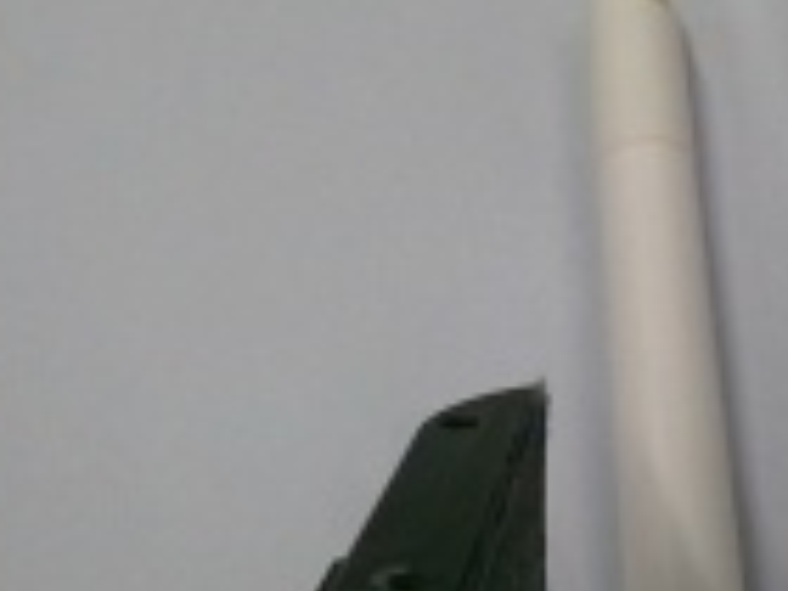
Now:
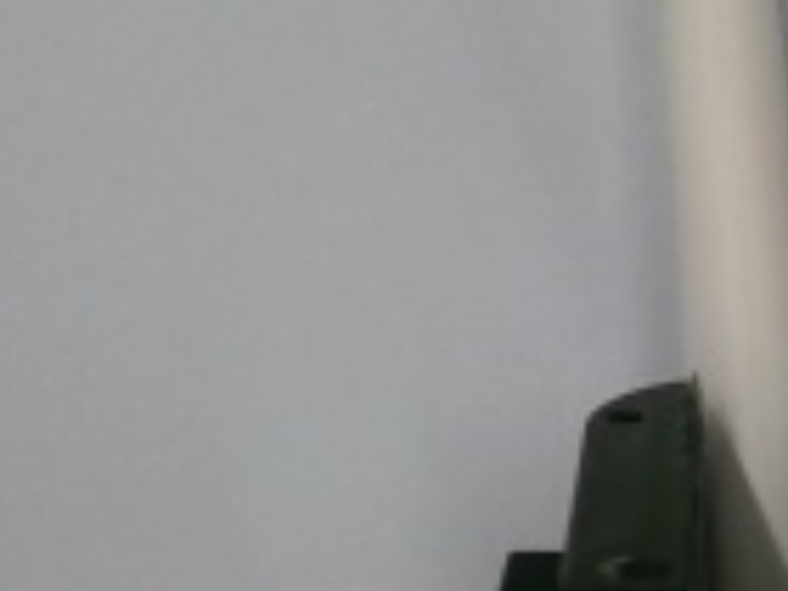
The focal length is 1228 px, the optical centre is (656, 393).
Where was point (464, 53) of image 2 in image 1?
[433, 209]
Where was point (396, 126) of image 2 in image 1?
[376, 272]
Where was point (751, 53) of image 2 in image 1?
[669, 215]
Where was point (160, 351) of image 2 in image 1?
[177, 465]
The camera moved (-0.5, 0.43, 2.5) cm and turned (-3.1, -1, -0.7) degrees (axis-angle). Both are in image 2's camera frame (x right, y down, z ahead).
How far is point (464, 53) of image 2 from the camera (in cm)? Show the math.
Same point in image 1: (433, 209)
Lens distortion: small
Corrected for the turn = (433, 209) rotated by (3.1, 1, 0.7) degrees = (456, 138)
Parallax in y = 138 - 53 = 85 px
Pixels from centre = 138 - 393 = -255 px
Depth = (focal length · move down - pixels from centre · move ahead) / parallax = (1228 · 0.43 - (-255) · 2.5) / 85 = (528.04 - (-637.5)) / 85 = 1165.54 / 85 = 13.7 cm
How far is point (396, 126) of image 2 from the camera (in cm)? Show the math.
Same point in image 1: (376, 272)
Lens distortion: small
Corrected for the turn = (376, 272) rotated by (3.1, 1, 0.7) degrees = (399, 202)
Parallax in y = 202 - 126 = 76 px
Pixels from centre = 202 - 393 = -191 px
Depth = (focal length · move down - pixels from centre · move ahead) / parallax = (1228 · 0.43 - (-191) · 2.5) / 76 = (528.04 - (-477.5)) / 76 = 1005.54 / 76 = 13.2 cm
